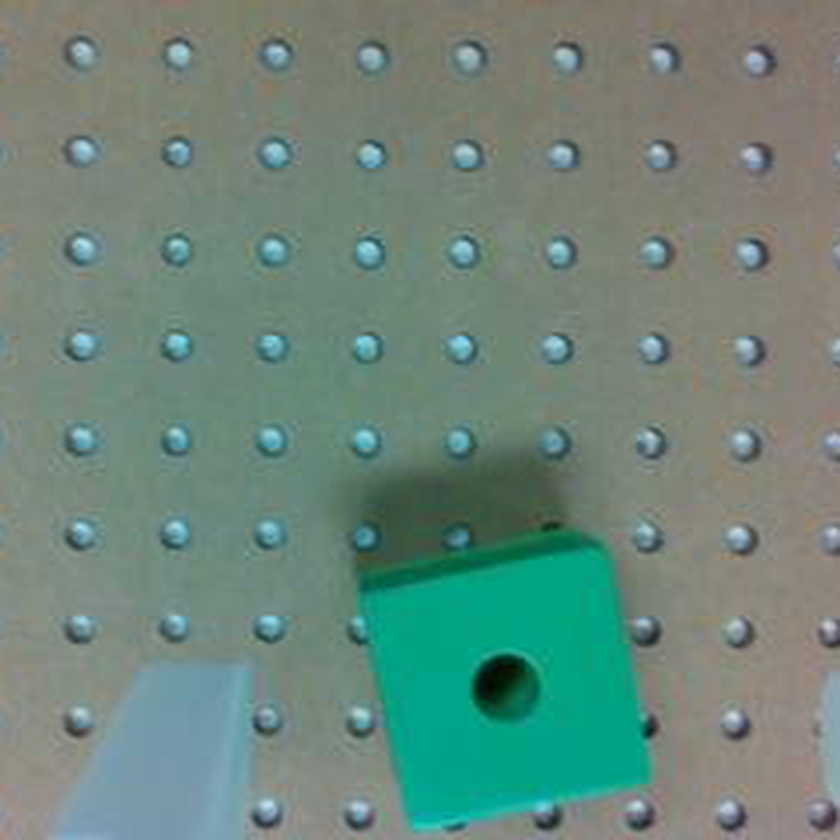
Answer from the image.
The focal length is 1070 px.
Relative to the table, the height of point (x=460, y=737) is 3.1 cm.
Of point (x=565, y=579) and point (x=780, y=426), point (x=780, y=426) is lower.
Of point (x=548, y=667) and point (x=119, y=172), point (x=119, y=172) is lower.
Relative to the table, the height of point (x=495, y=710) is 2.4 cm.
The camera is 28.5 cm above the table.
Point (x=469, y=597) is 3.1 cm above the table.
